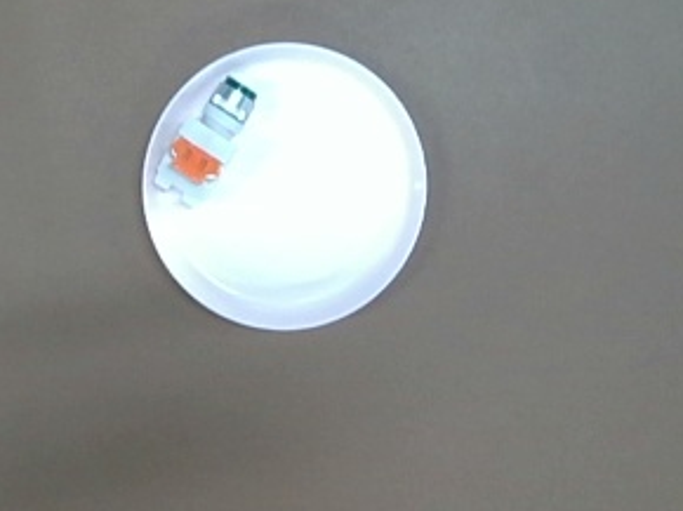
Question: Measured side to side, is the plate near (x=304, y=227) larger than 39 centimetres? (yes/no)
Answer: No.

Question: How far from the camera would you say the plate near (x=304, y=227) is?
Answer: About 60.7 centimetres.

